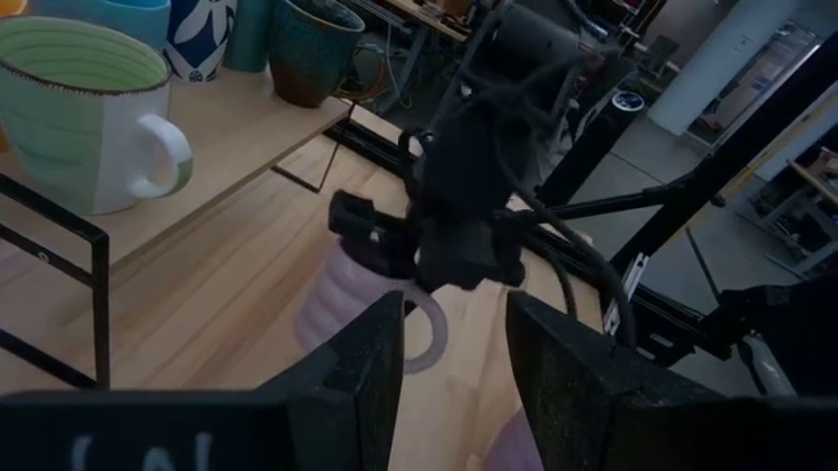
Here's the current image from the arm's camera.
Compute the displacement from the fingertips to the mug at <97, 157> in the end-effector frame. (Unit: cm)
left by 20.3 cm, up by 1.6 cm and forward by 15.3 cm
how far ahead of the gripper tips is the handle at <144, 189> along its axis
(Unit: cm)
roughly 17.8 cm
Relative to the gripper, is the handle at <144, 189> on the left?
yes
